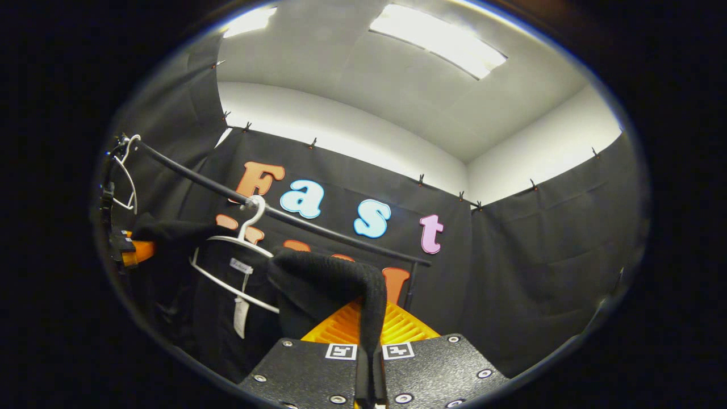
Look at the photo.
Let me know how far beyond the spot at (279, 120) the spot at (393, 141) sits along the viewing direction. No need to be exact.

~0.6 m.

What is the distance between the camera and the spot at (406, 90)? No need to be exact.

~1.7 m.

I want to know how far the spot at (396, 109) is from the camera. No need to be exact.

~2.0 m.

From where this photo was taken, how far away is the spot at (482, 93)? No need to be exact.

~1.3 m.

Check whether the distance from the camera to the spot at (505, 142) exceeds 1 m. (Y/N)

Y.

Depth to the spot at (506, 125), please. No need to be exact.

~1.6 m.

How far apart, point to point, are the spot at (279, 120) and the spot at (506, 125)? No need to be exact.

~2.8 m.

